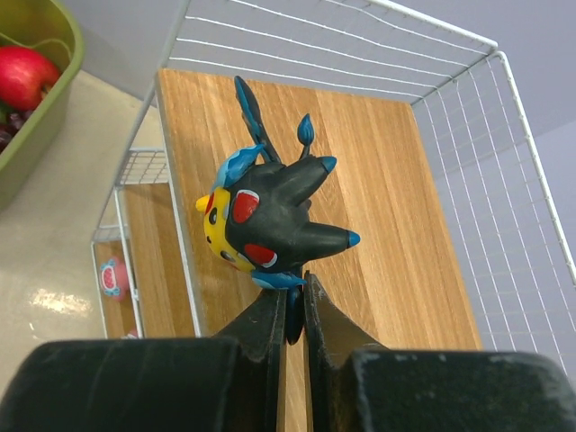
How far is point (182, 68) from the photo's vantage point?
0.168 meters

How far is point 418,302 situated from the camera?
0.729 ft

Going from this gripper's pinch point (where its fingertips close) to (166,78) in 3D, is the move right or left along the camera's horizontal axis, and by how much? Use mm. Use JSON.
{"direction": "left", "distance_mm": 59}

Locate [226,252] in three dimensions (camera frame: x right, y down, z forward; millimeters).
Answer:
(-22, 10, 111)

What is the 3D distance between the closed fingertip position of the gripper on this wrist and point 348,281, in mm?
58

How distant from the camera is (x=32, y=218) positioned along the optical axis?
1.548 feet

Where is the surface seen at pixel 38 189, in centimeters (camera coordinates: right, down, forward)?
(-35.5, -4.4, 48.4)

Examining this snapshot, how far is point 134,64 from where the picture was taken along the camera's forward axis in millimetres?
527

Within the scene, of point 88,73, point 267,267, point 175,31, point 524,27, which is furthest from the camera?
point 88,73

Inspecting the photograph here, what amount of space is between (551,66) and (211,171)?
1.418 feet

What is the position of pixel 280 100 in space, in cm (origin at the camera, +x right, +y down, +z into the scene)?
(-0.8, -6.9, 20.1)

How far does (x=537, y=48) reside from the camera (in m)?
0.382

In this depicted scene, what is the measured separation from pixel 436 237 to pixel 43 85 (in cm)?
49.7

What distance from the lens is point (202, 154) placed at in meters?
0.166

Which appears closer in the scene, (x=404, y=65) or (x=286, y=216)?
(x=286, y=216)

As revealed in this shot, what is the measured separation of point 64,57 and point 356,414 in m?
0.551

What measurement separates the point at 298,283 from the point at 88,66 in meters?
0.603

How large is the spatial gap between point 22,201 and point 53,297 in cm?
13.7

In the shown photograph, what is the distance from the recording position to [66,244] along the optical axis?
0.485 m

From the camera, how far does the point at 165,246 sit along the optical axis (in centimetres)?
31.1

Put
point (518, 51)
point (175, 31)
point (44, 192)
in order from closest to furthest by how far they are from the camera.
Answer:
point (175, 31) → point (518, 51) → point (44, 192)

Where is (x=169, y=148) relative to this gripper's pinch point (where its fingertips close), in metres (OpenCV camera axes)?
(-0.056, -0.051, 0.013)

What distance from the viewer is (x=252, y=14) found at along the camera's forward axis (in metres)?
0.146

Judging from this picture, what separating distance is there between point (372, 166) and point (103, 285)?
38.3cm

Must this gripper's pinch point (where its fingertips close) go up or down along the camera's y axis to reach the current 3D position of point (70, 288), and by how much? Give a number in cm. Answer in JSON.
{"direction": "down", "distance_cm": 7.3}

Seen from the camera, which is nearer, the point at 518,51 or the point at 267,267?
the point at 267,267

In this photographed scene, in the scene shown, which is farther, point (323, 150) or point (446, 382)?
point (323, 150)
